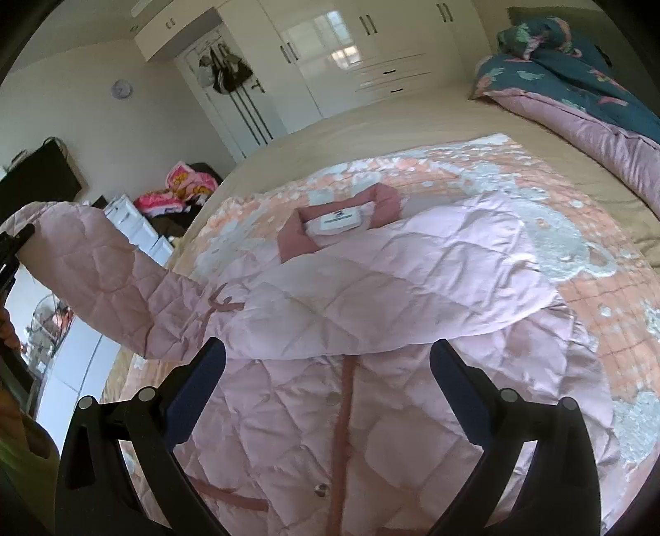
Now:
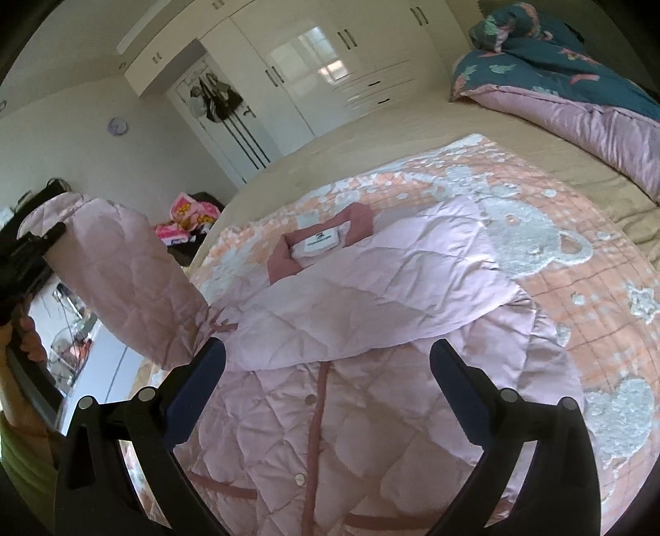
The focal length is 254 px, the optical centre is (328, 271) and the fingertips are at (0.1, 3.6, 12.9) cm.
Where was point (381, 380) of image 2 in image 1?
[419, 380]
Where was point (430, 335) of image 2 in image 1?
[475, 333]
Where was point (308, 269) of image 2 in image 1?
[329, 248]
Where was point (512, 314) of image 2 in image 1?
[553, 318]
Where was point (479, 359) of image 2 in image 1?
[522, 361]
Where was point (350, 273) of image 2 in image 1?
[382, 257]
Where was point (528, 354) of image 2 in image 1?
[569, 360]
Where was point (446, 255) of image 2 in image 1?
[491, 250]
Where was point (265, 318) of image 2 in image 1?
[278, 300]
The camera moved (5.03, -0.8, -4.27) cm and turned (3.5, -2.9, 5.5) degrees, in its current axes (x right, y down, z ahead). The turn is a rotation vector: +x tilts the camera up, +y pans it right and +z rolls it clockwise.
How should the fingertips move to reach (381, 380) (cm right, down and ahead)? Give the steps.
Match in image 1: (419, 380)
Lens distortion: too large to triangulate
Estimated depth ≈ 24.4 cm
Right of the camera ≈ 5.6 cm
Down from the camera ≈ 11.4 cm
Offset = (right, down, depth) - fingertips = (5.6, 11.4, 24.4) - (0.1, 3.6, 12.9) = (5.5, 7.8, 11.5) cm
Would closing now pinch that exact spot? no
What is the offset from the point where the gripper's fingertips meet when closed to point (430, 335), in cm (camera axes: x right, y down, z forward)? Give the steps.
Match in image 1: (475, 333)
Lens distortion: too large to triangulate
Estimated depth ≈ 23.8 cm
Right of the camera ≈ 10.5 cm
Down from the camera ≈ 6.5 cm
Offset = (right, down, depth) - fingertips = (10.5, 6.5, 23.8) - (0.1, 3.6, 12.9) = (10.4, 2.9, 10.9) cm
Would closing now pinch that exact spot? no
